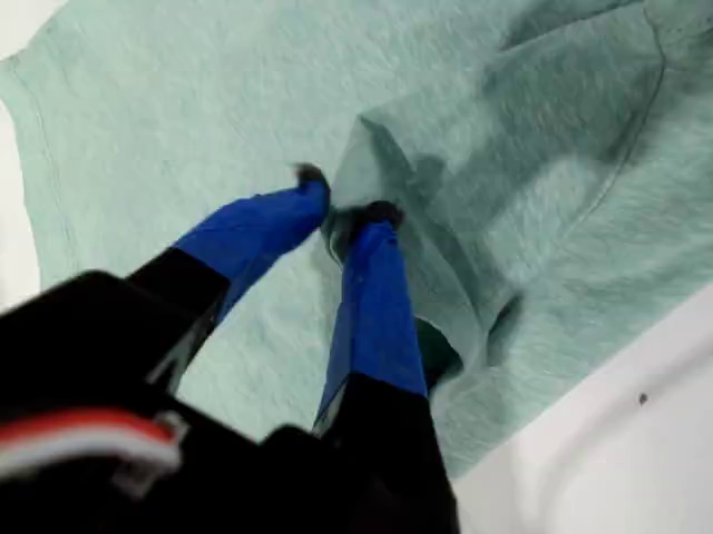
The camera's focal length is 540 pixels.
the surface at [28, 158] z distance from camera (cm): 36.4
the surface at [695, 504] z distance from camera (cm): 20.3
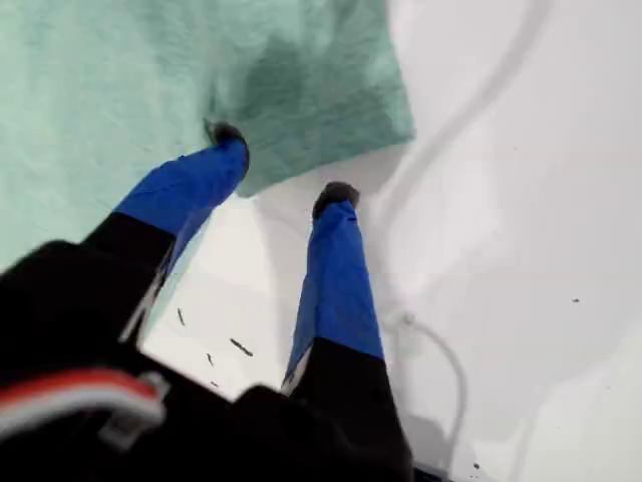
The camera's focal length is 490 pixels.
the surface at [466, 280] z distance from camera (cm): 25.7
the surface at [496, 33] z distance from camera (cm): 20.8
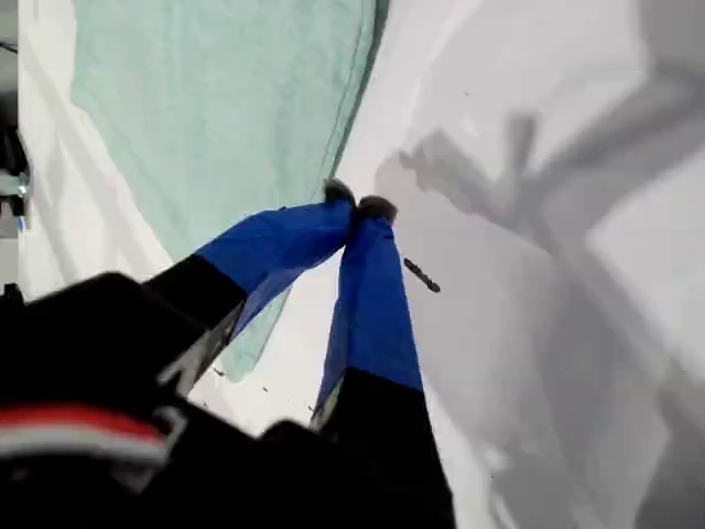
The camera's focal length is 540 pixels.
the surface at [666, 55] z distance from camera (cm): 13.7
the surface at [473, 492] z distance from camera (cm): 20.1
